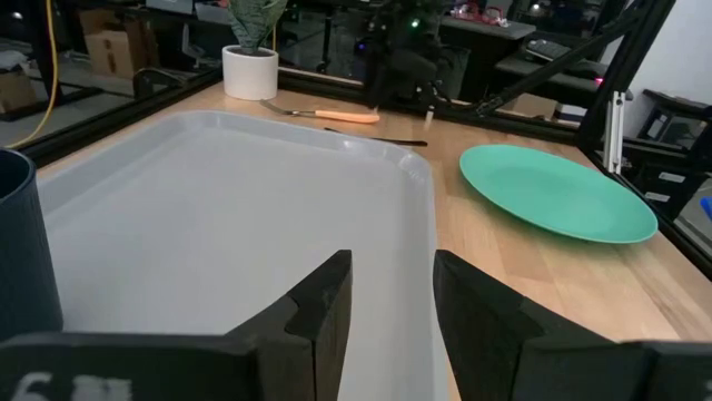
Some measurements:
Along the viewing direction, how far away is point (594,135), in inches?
29.1 inches

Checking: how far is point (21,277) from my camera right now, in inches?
6.9 inches

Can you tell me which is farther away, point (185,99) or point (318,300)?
Point (185,99)

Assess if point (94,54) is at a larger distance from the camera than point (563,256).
Yep

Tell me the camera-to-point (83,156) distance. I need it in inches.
14.7 inches

